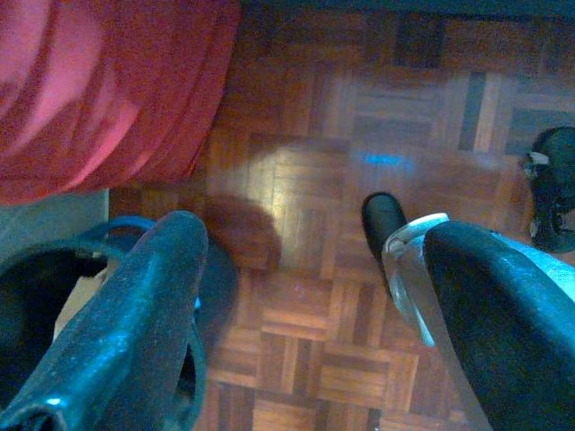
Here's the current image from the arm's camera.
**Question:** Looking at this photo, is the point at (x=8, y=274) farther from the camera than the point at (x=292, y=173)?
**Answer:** no

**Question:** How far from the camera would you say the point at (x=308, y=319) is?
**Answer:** 0.692 m

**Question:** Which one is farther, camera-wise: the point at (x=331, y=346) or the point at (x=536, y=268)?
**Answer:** the point at (x=331, y=346)

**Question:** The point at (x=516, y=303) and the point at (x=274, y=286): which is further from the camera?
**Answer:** the point at (x=274, y=286)

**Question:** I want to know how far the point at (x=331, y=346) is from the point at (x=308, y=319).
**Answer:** 0.070 m

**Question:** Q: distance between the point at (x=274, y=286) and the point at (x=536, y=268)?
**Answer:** 0.638 m

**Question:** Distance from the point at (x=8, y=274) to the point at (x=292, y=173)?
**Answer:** 0.443 m

